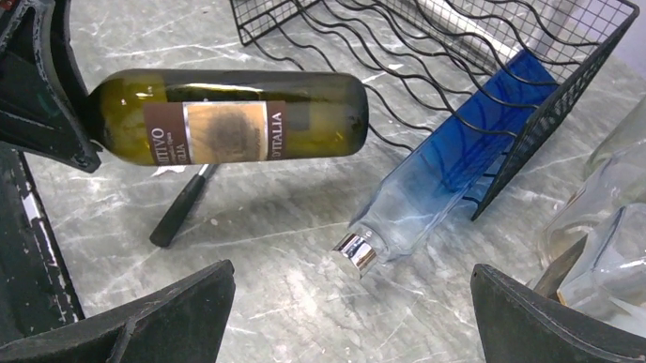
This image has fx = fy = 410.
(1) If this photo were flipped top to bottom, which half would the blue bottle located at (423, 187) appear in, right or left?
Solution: right
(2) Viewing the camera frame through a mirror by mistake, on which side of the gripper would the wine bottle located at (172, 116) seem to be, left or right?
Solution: right
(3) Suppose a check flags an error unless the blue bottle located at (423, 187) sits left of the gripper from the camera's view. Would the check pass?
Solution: no
